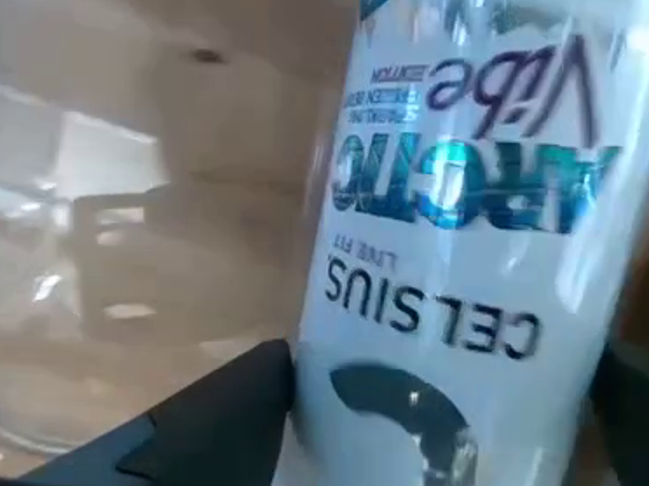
- camera depth of the soda can at 468,300: 3.0 inches
- camera depth of the spot at 571,438: 3.3 inches
- camera depth of the spot at 150,56: 4.6 inches
- camera depth of the spot at 4,30: 4.5 inches
